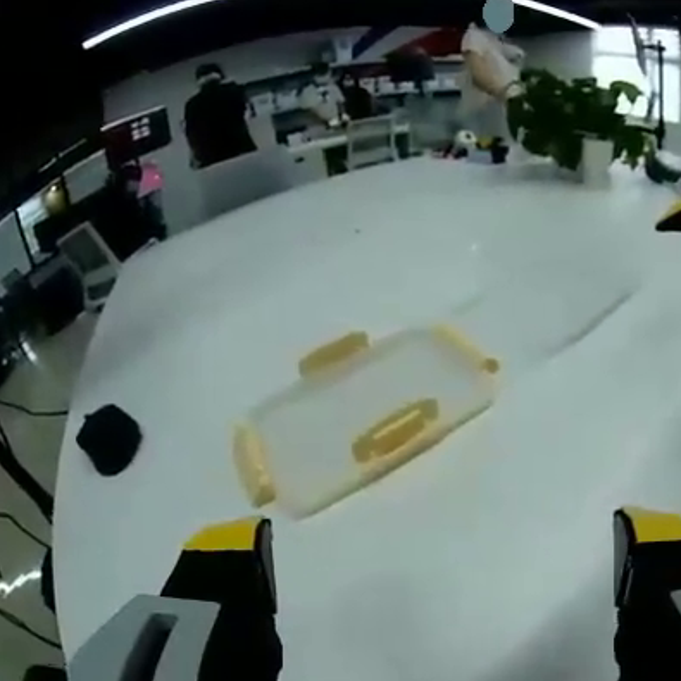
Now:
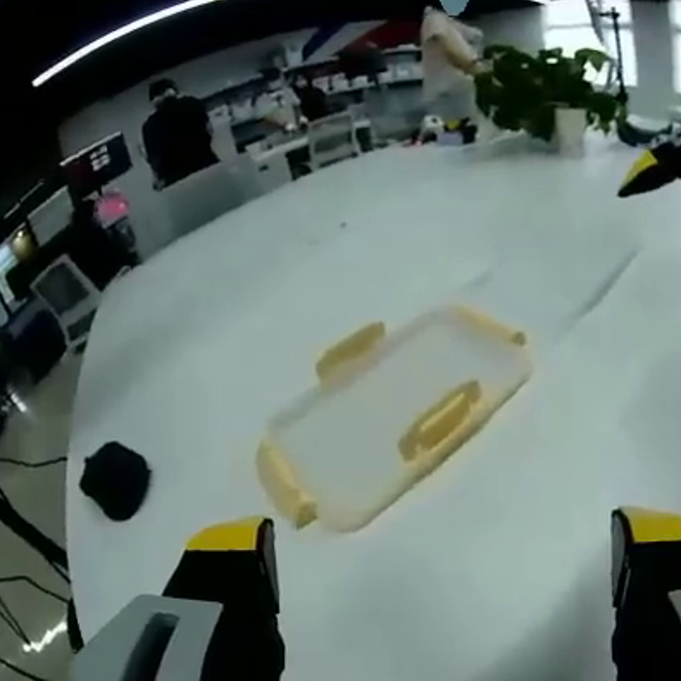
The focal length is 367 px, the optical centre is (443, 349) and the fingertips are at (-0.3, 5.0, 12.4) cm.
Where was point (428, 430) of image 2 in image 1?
[381, 438]
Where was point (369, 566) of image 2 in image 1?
[311, 550]
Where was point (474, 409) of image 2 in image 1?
[431, 426]
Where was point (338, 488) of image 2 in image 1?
[297, 477]
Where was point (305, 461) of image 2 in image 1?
[273, 448]
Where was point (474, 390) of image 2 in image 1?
[431, 409]
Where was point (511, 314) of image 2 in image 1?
[492, 339]
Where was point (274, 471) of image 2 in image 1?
[247, 452]
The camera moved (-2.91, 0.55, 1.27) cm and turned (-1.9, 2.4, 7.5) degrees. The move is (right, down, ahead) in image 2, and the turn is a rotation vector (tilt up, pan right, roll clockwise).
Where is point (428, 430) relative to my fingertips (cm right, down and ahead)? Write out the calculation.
In image 1: (381, 438)
Lens distortion: small
With the camera's turn undone = (381, 438) rotated by (1.9, -2.4, -7.5) degrees = (377, 434)
Shift in x = 377 − 428 = -51 px
Pixels from centre = 377 − 443 = -66 px
Depth = (focal length × move right − pixels from centre × move ahead) / shift = (367 × (-2.91) − (-66) × 1.27) / (-51) = (-1067.97 − (-83.82)) / (-51) = -984.15 / (-51) = 19.3 cm
Right of the camera = (x − centre x) × depth / focal length = (428 − 443) × 19.3 / 367 = -0.8 cm
Down from the camera = (y − centre y) × depth / focal length = (430 − 349) × 19.3 / 367 = 4.3 cm
Offset = (right, down, depth) − fingertips = (-0.8, 4.3, 19.3) − (-0.3, 5.0, 12.4) = (-0.5, -0.7, 6.9) cm
Is that point where the fingertips would close? no
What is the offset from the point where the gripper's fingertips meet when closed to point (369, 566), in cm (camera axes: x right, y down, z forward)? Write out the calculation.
In image 1: (311, 550)
Lens distortion: too large to triangulate
Depth ≈ 16.2 cm
Right of the camera ≈ -3.8 cm
Down from the camera ≈ 11.1 cm
Offset = (right, down, depth) − fingertips = (-3.8, 11.1, 16.2) − (-0.3, 5.0, 12.4) = (-3.5, 6.1, 3.8) cm
Is that point where the fingertips would close? no
